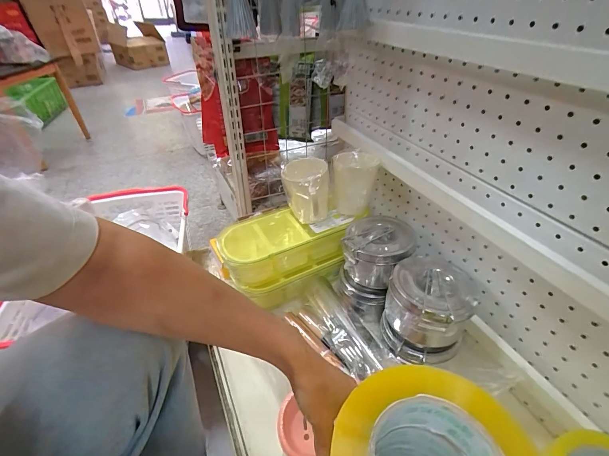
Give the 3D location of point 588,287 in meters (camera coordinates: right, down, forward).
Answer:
(0.309, 0.064, 0.348)

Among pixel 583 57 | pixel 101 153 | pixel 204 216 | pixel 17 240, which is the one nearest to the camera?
pixel 17 240

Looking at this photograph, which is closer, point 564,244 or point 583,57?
point 583,57

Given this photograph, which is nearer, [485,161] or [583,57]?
[583,57]

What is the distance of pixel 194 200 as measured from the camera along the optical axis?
49.02 inches

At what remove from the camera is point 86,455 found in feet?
0.877

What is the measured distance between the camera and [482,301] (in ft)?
1.646

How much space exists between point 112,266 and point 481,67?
45.8 cm

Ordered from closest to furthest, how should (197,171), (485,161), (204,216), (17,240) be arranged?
1. (17,240)
2. (485,161)
3. (204,216)
4. (197,171)

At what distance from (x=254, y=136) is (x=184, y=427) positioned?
62.1cm

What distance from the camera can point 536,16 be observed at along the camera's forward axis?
0.323 m

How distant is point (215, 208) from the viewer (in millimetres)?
1219

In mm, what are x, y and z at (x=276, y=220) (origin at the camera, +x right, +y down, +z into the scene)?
(-55, -15, 626)

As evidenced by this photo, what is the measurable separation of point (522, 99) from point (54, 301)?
0.511 m

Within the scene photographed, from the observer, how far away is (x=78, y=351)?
0.271 m

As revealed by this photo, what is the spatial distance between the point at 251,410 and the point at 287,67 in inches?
22.95

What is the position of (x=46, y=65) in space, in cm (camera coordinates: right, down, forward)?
(-102.6, -64.9, 127.5)

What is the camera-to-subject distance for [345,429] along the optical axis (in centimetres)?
22.2

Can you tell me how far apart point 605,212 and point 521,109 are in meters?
0.143

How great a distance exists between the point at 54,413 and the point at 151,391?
71 millimetres

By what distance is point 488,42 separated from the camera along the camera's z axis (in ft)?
1.185

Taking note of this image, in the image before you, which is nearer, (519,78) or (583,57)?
(583,57)

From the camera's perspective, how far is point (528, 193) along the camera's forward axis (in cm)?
39.3
